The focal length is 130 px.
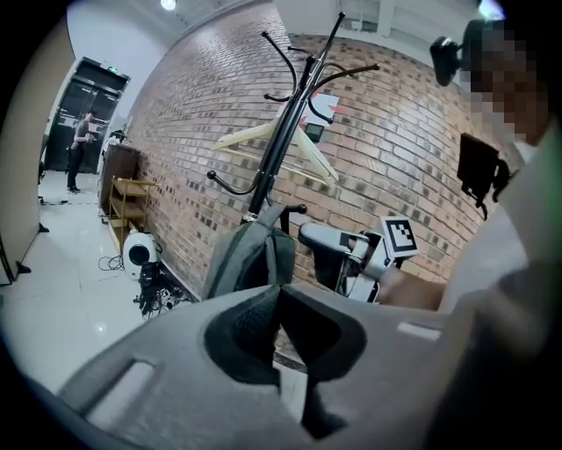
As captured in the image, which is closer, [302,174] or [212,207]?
[302,174]

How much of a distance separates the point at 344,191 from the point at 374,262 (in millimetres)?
465

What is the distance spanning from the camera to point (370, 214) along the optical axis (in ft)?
1.694

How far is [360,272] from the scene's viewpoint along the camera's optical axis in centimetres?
16.9

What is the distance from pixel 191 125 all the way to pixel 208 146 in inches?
14.91

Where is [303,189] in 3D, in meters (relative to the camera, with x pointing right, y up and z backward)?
(0.103, 0.159, -0.598)

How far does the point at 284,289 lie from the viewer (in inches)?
3.80

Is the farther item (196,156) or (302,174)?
(196,156)

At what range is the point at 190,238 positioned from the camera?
33.62 inches

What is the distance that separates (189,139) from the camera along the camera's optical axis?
2.729ft

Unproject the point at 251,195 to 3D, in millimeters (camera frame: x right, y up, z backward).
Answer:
(-156, 149, -682)

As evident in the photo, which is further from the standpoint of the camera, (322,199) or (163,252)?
(163,252)

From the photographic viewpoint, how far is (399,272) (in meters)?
0.164

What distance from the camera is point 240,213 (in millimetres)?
710

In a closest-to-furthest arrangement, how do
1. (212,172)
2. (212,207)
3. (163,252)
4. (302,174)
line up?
(212,172), (302,174), (212,207), (163,252)

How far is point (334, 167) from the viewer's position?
0.550 metres

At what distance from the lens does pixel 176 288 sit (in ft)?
2.794

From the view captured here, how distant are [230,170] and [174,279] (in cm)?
102.2

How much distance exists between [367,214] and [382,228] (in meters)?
0.424

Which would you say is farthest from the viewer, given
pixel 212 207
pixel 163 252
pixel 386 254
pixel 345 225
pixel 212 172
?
pixel 163 252

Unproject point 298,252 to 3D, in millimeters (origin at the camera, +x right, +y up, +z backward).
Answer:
(81, -139, -622)

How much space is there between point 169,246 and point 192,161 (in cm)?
75.3

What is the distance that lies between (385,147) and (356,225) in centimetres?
39.9
